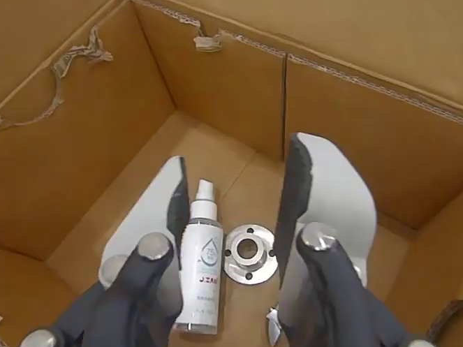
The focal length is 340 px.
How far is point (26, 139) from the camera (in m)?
0.26
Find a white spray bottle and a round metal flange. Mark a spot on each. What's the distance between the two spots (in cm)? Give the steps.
White spray bottle: at (200, 262), depth ≈ 28.2 cm
Round metal flange: at (251, 254), depth ≈ 30.9 cm
Gap across the image ≈ 4.4 cm
Depth gap = 30.9 - 28.2 = 2.7 cm
Distance = √(gap across the image² + depth gap²) = √(4.4² + 2.7²) = 5.2 cm
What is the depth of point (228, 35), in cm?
23.6
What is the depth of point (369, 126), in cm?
23.3
